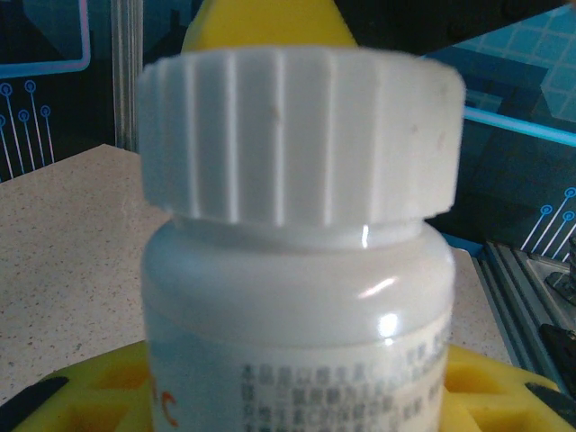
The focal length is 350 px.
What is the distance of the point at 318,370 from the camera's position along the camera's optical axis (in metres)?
0.046

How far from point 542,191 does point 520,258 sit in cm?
12.0

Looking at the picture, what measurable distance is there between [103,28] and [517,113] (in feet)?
2.275

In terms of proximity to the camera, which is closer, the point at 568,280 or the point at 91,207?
the point at 91,207

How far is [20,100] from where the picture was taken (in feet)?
1.606

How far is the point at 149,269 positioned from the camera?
5.5 cm

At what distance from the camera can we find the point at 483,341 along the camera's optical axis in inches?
16.15

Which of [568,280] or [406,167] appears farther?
[568,280]

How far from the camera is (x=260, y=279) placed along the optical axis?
47 millimetres

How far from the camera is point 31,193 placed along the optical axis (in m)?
0.485

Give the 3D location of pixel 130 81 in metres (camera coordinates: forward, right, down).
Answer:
(0.652, -0.296, -0.251)

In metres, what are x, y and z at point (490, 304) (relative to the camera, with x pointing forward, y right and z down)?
(0.497, 0.291, 0.128)

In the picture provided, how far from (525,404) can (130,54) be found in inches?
28.83

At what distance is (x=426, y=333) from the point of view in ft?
0.166

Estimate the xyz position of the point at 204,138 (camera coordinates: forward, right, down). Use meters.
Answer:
(0.048, -0.011, -0.011)

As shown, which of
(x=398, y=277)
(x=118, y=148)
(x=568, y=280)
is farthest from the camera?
(x=118, y=148)

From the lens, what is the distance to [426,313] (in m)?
0.050

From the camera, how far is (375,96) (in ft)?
0.148

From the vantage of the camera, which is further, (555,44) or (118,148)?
(118,148)

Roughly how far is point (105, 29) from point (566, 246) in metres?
0.883

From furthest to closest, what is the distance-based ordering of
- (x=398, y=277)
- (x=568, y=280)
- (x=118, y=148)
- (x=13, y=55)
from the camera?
(x=118, y=148), (x=568, y=280), (x=13, y=55), (x=398, y=277)

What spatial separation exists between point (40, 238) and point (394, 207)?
18.77 inches

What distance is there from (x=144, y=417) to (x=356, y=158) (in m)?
0.054
